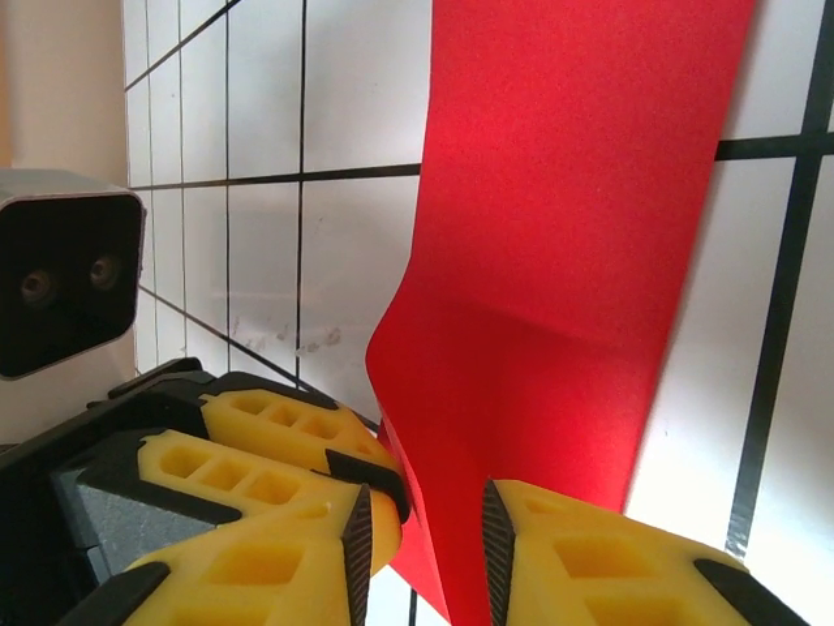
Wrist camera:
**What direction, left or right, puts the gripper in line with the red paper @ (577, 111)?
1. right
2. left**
1. right

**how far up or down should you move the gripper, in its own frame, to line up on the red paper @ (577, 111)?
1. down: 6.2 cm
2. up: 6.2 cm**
2. up: 6.2 cm

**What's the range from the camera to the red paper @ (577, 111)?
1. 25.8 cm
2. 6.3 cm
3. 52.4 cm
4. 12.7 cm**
4. 12.7 cm

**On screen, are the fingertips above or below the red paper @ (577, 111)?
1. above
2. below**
2. below

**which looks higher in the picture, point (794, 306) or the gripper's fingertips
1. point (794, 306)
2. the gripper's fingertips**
1. point (794, 306)

